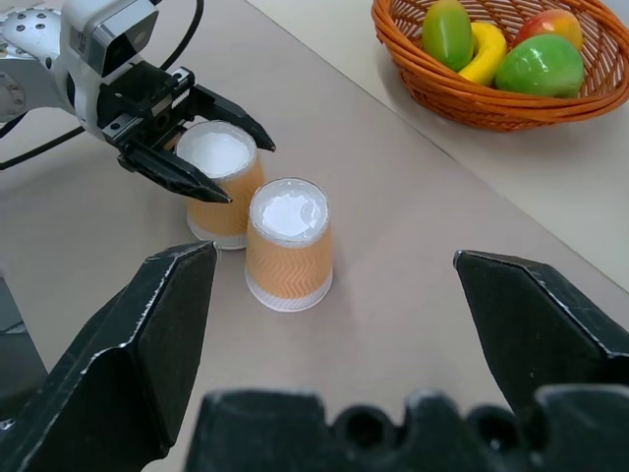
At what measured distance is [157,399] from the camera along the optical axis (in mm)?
63

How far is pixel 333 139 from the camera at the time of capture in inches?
16.00

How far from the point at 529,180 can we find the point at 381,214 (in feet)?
0.53

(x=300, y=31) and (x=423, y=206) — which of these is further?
(x=300, y=31)

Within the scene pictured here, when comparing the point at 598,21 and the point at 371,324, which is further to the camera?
the point at 598,21

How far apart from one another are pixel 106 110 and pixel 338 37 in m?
0.36

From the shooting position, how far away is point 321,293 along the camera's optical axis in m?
0.30

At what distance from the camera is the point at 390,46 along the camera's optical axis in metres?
0.38

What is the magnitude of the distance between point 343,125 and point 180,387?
381mm

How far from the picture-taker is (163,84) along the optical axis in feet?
0.87

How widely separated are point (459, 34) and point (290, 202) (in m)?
0.30

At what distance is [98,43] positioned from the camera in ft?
0.69

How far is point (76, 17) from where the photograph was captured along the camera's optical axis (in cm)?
20.5

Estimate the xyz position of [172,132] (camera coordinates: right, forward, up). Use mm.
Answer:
(-101, 284, 74)

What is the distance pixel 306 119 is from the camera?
0.42 metres

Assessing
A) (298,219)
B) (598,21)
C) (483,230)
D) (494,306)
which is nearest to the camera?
(494,306)

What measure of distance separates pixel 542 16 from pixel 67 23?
439 millimetres

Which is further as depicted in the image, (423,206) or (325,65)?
(325,65)

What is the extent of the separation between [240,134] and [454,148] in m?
0.23

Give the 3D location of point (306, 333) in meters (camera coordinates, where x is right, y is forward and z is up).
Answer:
(-0.003, 0.294, -0.075)

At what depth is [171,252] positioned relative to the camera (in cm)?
8.5

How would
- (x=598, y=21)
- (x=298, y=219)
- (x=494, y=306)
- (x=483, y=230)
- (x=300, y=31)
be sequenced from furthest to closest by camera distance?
(x=300, y=31), (x=598, y=21), (x=483, y=230), (x=298, y=219), (x=494, y=306)

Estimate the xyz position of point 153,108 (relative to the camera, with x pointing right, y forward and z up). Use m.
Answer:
(-0.104, 0.258, 0.083)
